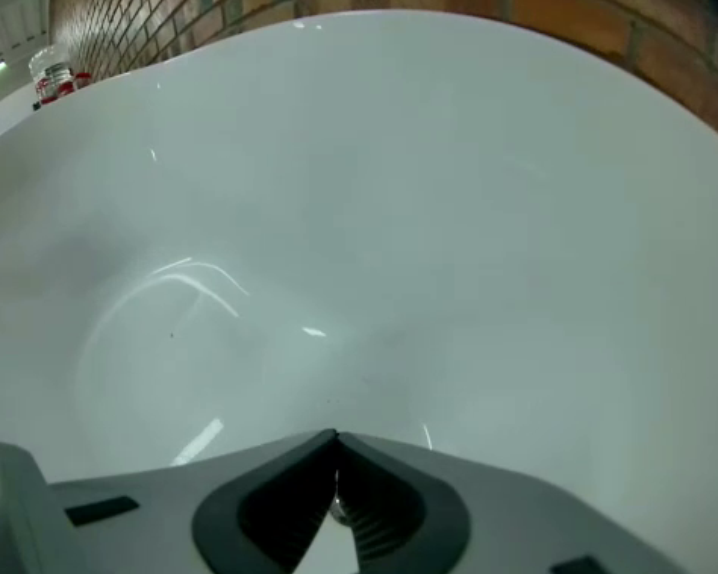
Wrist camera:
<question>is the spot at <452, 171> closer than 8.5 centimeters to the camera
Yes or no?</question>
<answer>no</answer>
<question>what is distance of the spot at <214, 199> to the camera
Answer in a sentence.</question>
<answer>From the lens, the spot at <214, 199> is about 38.0 centimeters away.</answer>
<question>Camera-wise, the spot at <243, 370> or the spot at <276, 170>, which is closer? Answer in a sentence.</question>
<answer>In the depth comparison of the spot at <243, 370> and the spot at <276, 170>, the closer one is the spot at <276, 170>.</answer>
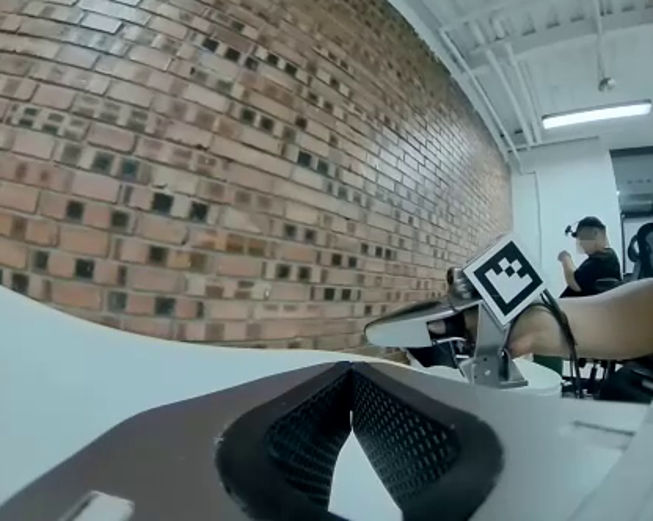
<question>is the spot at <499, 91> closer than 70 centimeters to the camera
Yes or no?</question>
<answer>no</answer>
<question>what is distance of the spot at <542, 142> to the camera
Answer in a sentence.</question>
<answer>From the lens, the spot at <542, 142> is about 211.7 centimeters away.</answer>
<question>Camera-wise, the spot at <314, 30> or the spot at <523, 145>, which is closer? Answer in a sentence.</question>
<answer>In the depth comparison of the spot at <314, 30> and the spot at <523, 145>, the closer one is the spot at <314, 30>.</answer>
